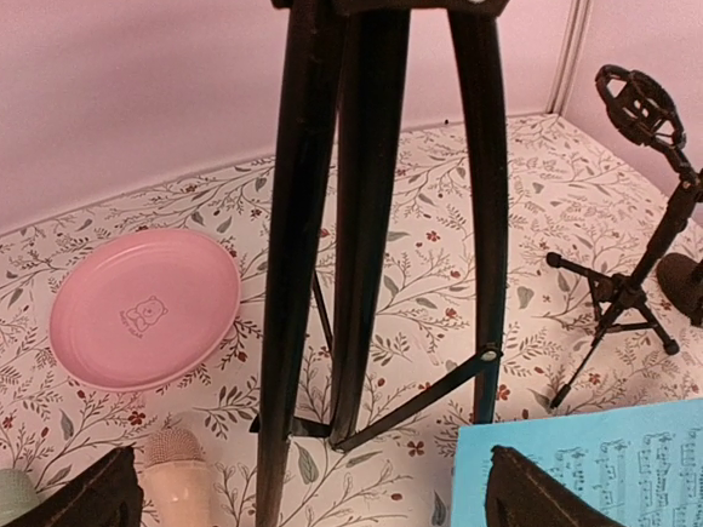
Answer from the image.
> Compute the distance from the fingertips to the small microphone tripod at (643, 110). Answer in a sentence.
That's about 34.5 centimetres.
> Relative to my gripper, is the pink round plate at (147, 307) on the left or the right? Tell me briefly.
Left, as far as I can tell.
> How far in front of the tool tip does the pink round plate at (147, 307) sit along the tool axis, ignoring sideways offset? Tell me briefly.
27.0 centimetres ahead.
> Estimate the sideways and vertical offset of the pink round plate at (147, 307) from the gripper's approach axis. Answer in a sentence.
Move 16.4 centimetres left and 11.4 centimetres down.
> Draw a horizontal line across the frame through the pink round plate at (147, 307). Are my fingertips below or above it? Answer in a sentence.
The fingertips appear below the pink round plate at (147, 307) in the frame.
